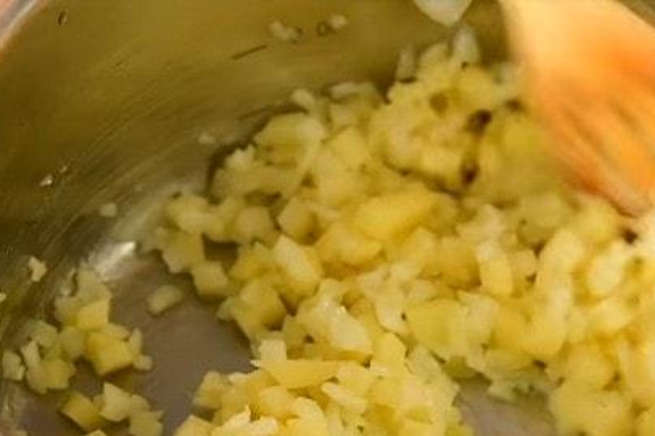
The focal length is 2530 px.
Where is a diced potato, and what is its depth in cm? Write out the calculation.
Pixel: (393, 213)
Edges: (354, 226), (436, 200)
Size in pixels = sqrt((436 - 354)**2 + (226 - 200)**2) = 86 px
Physical size ~ 1.8 cm
Distance = focal length * physical size / size in pixels = 2530 * 1.8 / 86 = 53.0 cm
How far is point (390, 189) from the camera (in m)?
0.537
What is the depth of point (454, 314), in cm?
51.7
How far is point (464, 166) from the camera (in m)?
0.541
